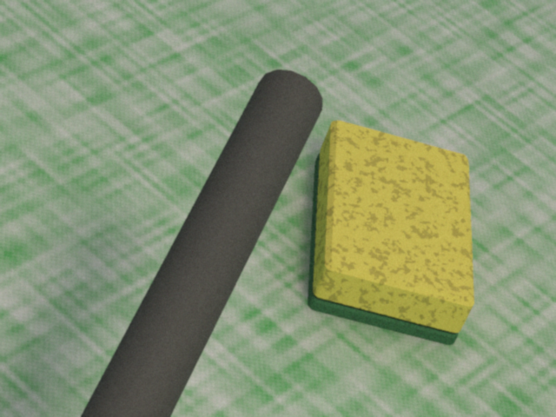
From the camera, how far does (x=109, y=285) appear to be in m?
0.753

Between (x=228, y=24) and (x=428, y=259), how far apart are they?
0.175 m

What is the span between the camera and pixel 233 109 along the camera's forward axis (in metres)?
0.854

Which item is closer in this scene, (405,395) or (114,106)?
(405,395)

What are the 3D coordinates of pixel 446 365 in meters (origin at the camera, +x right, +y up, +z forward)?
(0.065, -0.060, 0.776)

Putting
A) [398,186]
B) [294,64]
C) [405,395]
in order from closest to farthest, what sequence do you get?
1. [405,395]
2. [398,186]
3. [294,64]

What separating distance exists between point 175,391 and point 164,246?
0.225 m

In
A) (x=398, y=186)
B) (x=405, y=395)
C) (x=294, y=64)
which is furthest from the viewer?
(x=294, y=64)

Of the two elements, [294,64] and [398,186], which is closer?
[398,186]

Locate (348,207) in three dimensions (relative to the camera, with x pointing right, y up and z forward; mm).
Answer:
(27, 1, 789)

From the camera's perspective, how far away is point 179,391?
1.837ft

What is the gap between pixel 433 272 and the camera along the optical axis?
775mm

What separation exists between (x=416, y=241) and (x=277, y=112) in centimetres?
17.8

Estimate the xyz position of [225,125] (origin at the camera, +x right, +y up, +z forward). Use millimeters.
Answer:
(-22, 34, 844)

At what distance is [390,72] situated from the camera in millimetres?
908

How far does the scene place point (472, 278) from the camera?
78.1cm

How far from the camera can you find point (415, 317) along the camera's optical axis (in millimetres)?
775

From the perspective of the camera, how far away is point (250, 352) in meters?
0.749

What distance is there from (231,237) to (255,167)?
1.10 inches

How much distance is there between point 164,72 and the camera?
0.859 metres

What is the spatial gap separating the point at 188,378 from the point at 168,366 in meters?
0.011

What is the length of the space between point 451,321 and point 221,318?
0.292 feet
